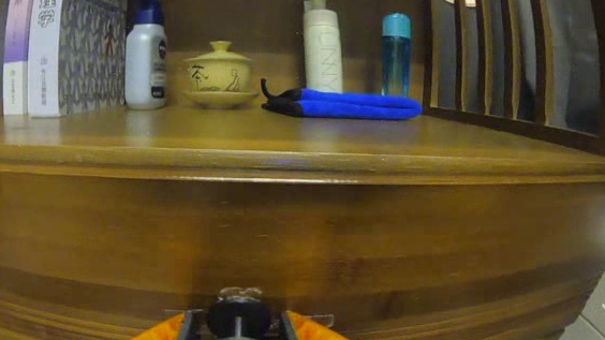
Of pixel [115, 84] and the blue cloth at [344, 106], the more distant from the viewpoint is pixel [115, 84].
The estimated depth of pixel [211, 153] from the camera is 134 millimetres.
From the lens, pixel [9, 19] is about 237 millimetres away.
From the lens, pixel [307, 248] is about 140 millimetres away.
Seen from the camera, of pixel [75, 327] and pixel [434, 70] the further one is pixel [434, 70].
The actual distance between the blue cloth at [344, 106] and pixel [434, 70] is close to 239 millimetres.
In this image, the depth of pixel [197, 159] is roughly 133 millimetres.
